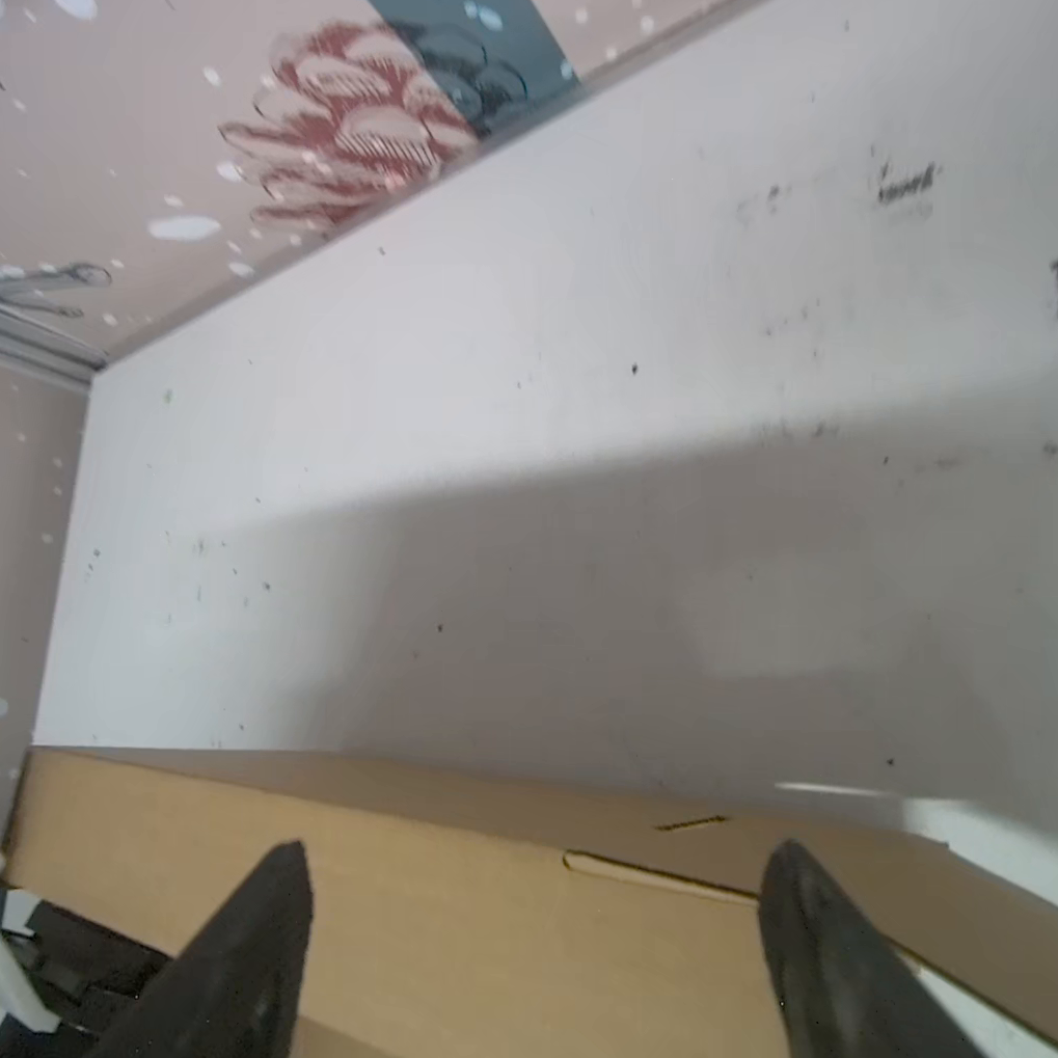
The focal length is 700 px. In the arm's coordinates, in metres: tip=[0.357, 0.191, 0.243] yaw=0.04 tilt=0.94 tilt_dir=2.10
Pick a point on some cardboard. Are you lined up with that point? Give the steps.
Cardboard: at (538, 953)
Where the gripper would land if lowered straight down: (849, 779)
Gap right in the picture ≈ -0.035 m
Gap up in the picture ≈ -0.025 m
Picture right, in the arm's axes = (cos(yaw), sin(yaw)) = (cos(0.04), sin(0.04)) = (0.999, 0.040)
Picture up, in the arm's axes = (-sin(yaw), cos(yaw)) = (-0.040, 0.999)
Move = gap right * picture right + gap up * picture up = -0.035 * (0.999, 0.040) + (-0.025) * (-0.040, 0.999) = (-0.034, -0.026) m
Goal = tip + move = (0.357, 0.191) + (-0.034, -0.026) = (0.323, 0.165) m
Length of the move = sqrt((-0.034)^2 + (-0.026)^2) = 0.043 m
Lined up (within 0.02 m)? 0.043 >= 0.02, so no
